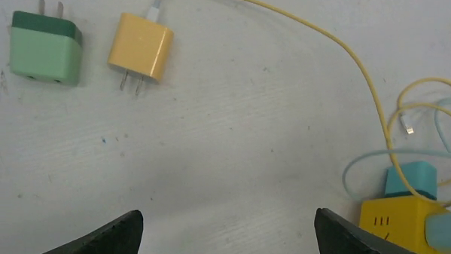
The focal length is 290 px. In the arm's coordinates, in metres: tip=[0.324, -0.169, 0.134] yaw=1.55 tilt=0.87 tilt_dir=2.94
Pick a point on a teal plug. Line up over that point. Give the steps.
Teal plug: at (46, 43)
Where the gripper would land: (206, 192)
Offset right in the image ≈ -0.120 m
Offset up in the image ≈ 0.113 m
Image right, in the arm's axes = (cos(yaw), sin(yaw)) = (cos(1.55), sin(1.55)) = (0.021, 1.000)
Image up, in the arm's axes = (-sin(yaw), cos(yaw)) = (-1.000, 0.021)
Move = offset right × image right + offset up × image up = -0.120 × (0.021, 1.000) + 0.113 × (-1.000, 0.021) = (-0.116, -0.118) m
New position = tip + move = (0.324, -0.169) + (-0.116, -0.118) = (0.208, -0.287) m
Distance to move = √((-0.116)² + (-0.118)²) = 0.165 m
Lined up before moving (within 0.02 m)? 0.165 ≥ 0.02, so no
